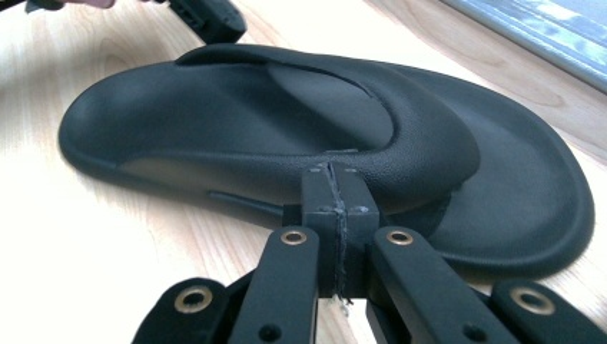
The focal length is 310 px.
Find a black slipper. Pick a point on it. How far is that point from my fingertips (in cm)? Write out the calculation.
Where the fingertips would meet: at (327, 189), depth ~ 11.2 cm
Black slipper: at (205, 128), depth ~ 17.7 cm
Forward = object depth - fingertip depth = 17.7 - 11.2 = 6.5 cm
Right of the fingertips ~ -6.4 cm
Down from the fingertips ~ -3.1 cm
Straight-line distance = sqrt(forward**2 + right**2 + down**2) = sqrt(6.5**2 + (-6.4)**2 + (-3.1)**2) = 9.6 cm
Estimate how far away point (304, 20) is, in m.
0.25
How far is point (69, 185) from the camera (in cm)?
19.8
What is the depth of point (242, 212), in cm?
15.3
